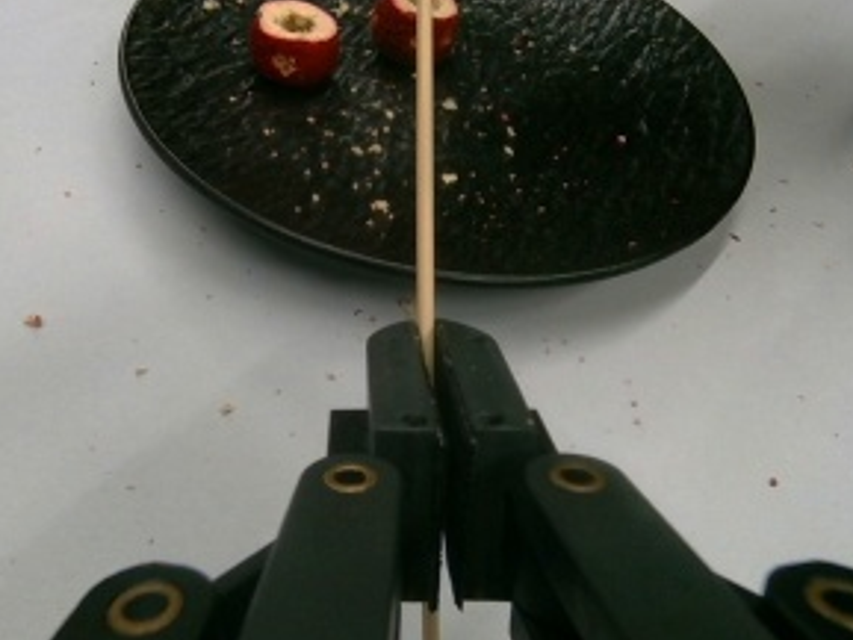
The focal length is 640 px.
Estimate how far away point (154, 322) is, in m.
0.167
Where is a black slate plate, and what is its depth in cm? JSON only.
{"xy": [597, 131], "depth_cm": 21.7}
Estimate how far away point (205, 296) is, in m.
0.173
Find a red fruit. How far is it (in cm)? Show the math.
Position in the image: (296, 48)
Opposite edges: (252, 44), (337, 44)
Size in pixels = 337 - 252 = 85 px
Actual size ≈ 2.7 cm
Distance from the camera = focal length * actual size / size in pixels = 640 * 2.7 / 85 = 20.3 cm
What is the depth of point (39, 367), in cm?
15.6
